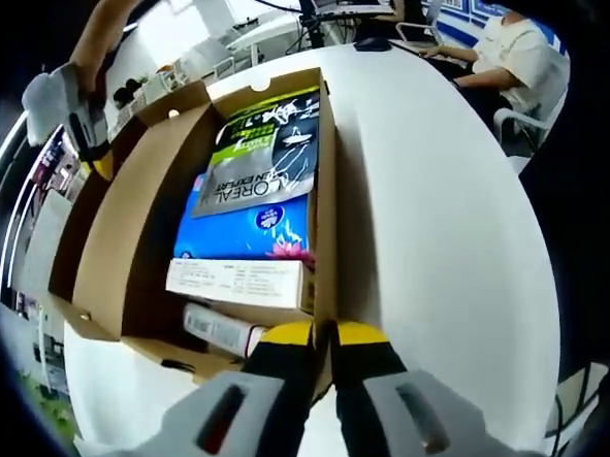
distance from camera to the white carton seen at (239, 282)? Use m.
around 0.132 meters
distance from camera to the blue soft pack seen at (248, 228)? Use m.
around 0.159 meters
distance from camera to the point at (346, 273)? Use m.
around 0.175 meters
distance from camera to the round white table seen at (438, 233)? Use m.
around 0.166 meters
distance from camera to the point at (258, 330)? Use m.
around 0.151 meters
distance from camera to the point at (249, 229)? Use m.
around 0.159 meters
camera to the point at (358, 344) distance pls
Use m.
around 0.082 meters
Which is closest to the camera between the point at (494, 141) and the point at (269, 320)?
the point at (269, 320)
